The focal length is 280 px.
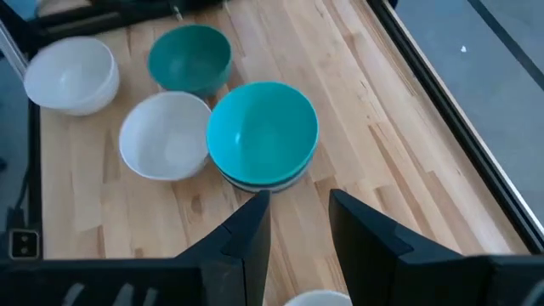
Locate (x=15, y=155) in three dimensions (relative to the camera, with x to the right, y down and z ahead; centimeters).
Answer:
(-48.4, 0.4, 51.0)

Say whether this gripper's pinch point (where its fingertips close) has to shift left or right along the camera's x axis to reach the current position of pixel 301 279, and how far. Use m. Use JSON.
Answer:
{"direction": "right", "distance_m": 0.027}

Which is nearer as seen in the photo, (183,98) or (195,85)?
(183,98)

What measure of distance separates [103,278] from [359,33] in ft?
2.178

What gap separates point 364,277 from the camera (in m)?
0.074

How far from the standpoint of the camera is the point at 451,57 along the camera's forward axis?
166.2 centimetres

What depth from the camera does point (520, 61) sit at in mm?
1641

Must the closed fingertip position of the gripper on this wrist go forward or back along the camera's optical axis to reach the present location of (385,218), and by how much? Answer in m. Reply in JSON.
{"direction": "back", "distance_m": 0.030}

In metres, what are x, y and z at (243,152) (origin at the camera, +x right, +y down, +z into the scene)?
(-0.048, -0.002, 0.402)

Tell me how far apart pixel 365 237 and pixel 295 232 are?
391mm

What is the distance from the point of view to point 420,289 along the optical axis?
5.1 cm

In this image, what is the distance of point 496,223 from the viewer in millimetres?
448

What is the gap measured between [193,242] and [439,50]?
6.055ft

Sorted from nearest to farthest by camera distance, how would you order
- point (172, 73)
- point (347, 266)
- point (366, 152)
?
point (347, 266) → point (366, 152) → point (172, 73)

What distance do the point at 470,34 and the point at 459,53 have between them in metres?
0.183

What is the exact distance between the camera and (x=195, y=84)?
1.812 feet

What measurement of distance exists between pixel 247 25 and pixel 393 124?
38.1 cm

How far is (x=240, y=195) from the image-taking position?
1.553ft

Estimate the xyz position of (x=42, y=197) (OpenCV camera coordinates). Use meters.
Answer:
(-0.408, 0.076, 0.478)

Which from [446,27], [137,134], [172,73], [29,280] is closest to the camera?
[29,280]

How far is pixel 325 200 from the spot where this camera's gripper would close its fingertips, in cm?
37.1

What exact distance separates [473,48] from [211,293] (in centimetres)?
215.0

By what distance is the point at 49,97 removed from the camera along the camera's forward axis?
501 millimetres

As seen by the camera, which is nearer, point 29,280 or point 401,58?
point 29,280

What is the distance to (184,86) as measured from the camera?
54.7 centimetres

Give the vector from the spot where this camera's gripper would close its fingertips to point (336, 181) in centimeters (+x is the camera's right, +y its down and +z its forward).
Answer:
(9.2, 2.9, 37.1)

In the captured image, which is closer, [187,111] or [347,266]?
[347,266]
